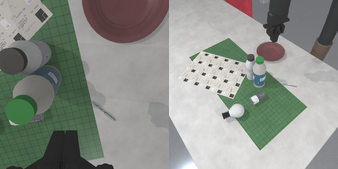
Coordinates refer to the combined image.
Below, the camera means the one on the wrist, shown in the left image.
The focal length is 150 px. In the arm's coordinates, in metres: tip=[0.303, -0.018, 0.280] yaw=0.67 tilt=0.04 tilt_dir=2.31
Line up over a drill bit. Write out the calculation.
Drill bit: at (105, 112)
Spot straight below the gripper: (74, 75)
Offset right in the picture ≈ 0.062 m
Offset up in the picture ≈ -0.081 m
Picture right, in the arm's axes = (cos(yaw), sin(yaw)) = (cos(0.67), sin(0.67)) = (0.784, 0.621)
Picture up, in the arm's axes = (-sin(yaw), cos(yaw)) = (-0.621, 0.784)
Move = offset right * picture right + offset up * picture up = 0.062 * (0.784, 0.621) + (-0.081) * (-0.621, 0.784) = (0.099, -0.025) m
New position = tip + move = (0.303, -0.018) + (0.099, -0.025) = (0.402, -0.043) m
Distance to move = sqrt(0.099^2 + (-0.025)^2) = 0.102 m
Lined up already (within 0.02 m)? 0.102 >= 0.02, so no
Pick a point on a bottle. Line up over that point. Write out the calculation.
Bottle: at (33, 95)
Spot straight below the gripper: (74, 75)
Offset right in the picture ≈ -0.044 m
Offset up in the picture ≈ 0.007 m, after correcting for the viewing angle (in raw pixels, the point is below the landing spot)
Picture right, in the arm's axes = (cos(yaw), sin(yaw)) = (cos(0.67), sin(0.67)) = (0.784, 0.621)
Picture up, in the arm's axes = (-sin(yaw), cos(yaw)) = (-0.621, 0.784)
Move = offset right * picture right + offset up * picture up = -0.044 * (0.784, 0.621) + 0.007 * (-0.621, 0.784) = (-0.039, -0.022) m
New position = tip + move = (0.303, -0.018) + (-0.039, -0.022) = (0.264, -0.040) m
Distance to move = sqrt((-0.039)^2 + (-0.022)^2) = 0.045 m
Lined up already (within 0.02 m)? 0.045 >= 0.02, so no
